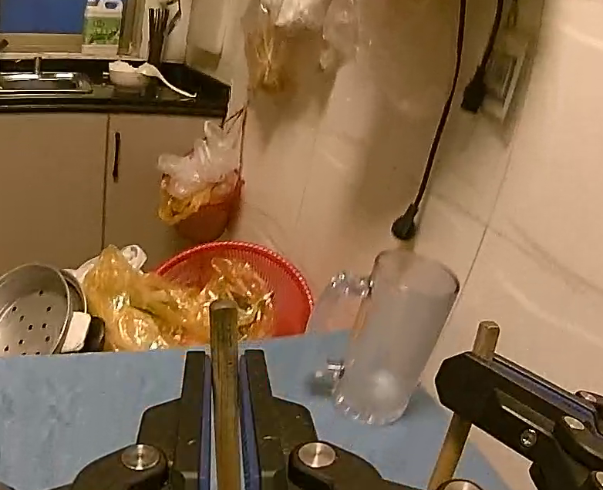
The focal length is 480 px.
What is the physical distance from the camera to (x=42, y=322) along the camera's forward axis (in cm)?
69.0

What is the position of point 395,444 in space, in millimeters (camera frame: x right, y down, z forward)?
(93, 184, 411)

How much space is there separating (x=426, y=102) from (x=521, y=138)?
0.138 meters

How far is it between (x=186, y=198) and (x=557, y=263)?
35.19 inches

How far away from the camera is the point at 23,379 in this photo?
0.357 m

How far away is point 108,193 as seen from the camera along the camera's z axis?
4.179 ft

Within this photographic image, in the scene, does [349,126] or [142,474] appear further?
[349,126]

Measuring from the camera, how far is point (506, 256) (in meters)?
0.536

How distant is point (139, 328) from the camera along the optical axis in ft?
2.303

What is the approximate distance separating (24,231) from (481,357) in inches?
53.80

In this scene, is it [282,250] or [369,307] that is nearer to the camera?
[369,307]

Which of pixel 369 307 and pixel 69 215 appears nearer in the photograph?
pixel 369 307

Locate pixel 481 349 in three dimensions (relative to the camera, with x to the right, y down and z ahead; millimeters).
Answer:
(60, 34, 146)

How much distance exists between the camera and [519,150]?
51.1 cm

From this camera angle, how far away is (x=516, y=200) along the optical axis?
0.521 meters

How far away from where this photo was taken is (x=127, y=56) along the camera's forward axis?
5.314 ft

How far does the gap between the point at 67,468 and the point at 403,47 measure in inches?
22.90
